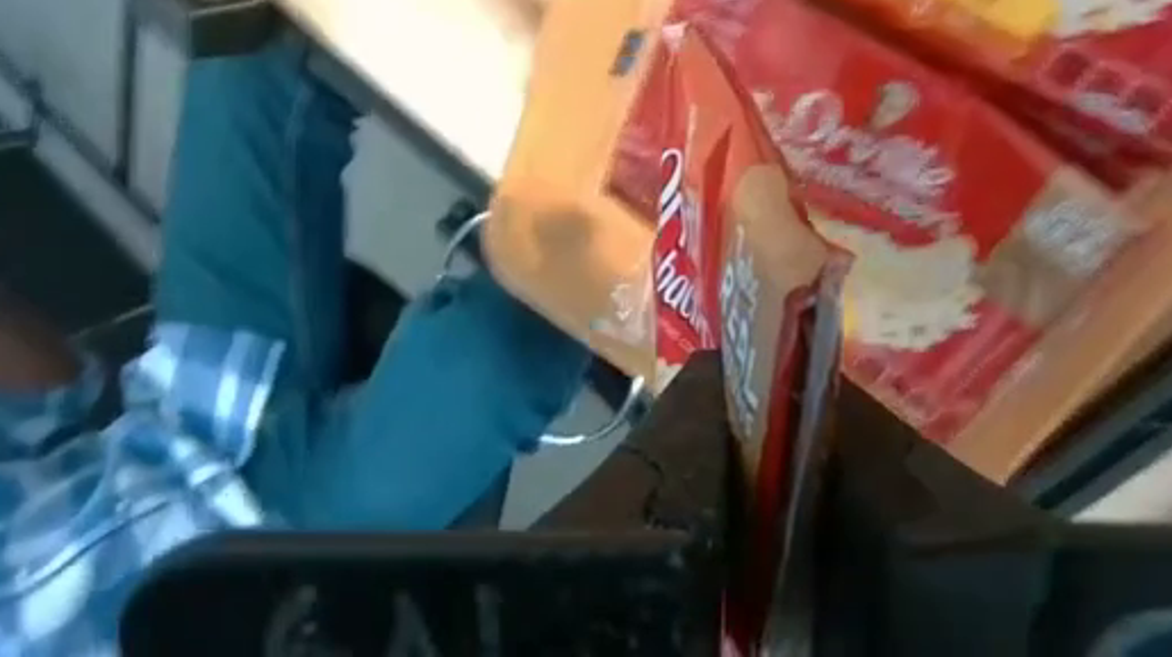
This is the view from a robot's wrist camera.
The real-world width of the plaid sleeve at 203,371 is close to 11.8 cm.
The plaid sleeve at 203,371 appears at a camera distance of 79.4 cm.
